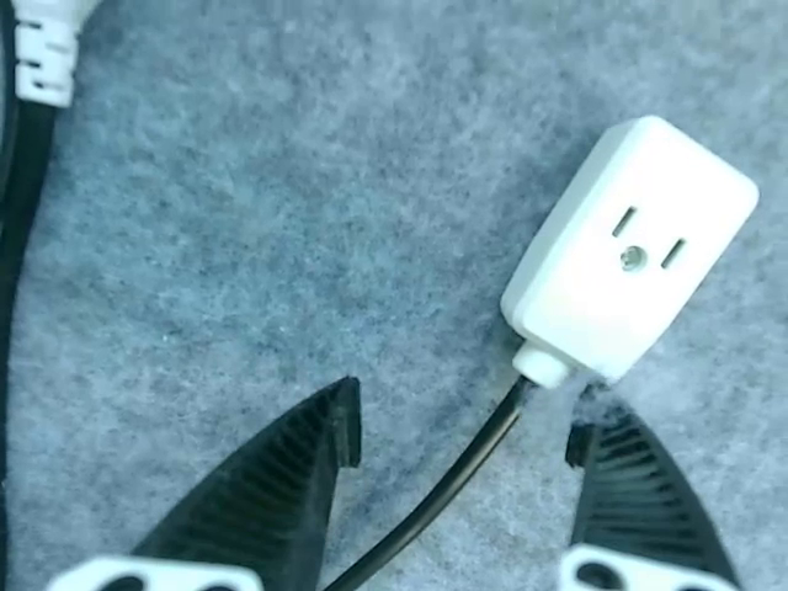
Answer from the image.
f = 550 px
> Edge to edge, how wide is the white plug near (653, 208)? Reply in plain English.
To fit around the white plug near (653, 208), the fingers should spread 3.2 cm.
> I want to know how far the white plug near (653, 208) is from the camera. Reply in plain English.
The camera sees the white plug near (653, 208) at a depth of 10.7 cm.
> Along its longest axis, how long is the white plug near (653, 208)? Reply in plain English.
The longest side of the white plug near (653, 208) is approximately 5.6 cm.
